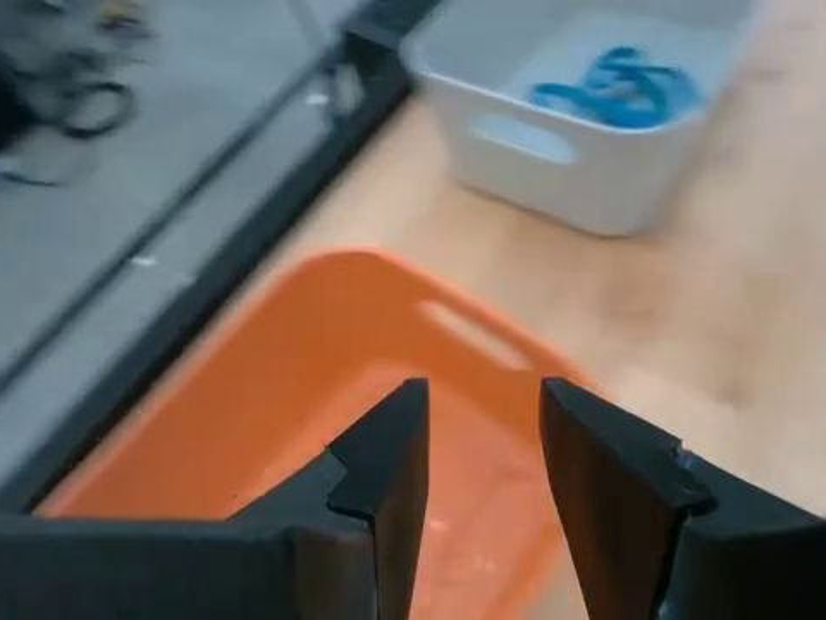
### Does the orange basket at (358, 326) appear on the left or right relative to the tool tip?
Left

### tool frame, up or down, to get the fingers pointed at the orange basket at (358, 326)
Down

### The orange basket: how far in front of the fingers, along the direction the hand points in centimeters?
13.8 cm

